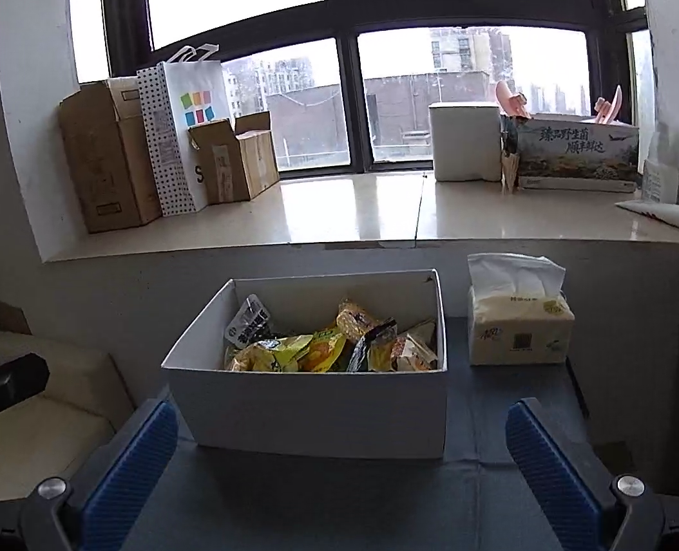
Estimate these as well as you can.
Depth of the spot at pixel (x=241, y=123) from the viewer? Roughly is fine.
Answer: ~1108 millimeters.
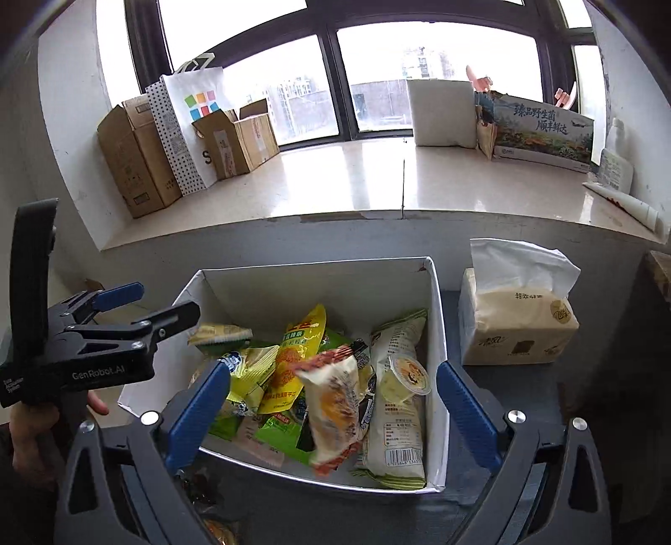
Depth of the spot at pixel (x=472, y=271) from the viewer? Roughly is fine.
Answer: ~271 millimeters.
